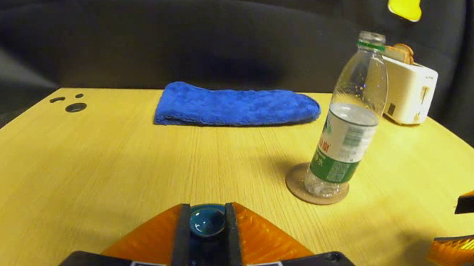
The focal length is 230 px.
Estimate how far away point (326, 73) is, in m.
0.56
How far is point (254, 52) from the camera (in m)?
0.52
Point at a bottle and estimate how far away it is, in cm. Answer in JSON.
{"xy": [359, 97], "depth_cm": 18.9}
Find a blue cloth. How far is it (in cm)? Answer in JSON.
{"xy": [191, 106], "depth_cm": 48.5}
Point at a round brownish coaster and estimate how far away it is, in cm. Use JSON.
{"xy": [296, 175], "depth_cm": 29.7}
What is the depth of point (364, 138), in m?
0.20
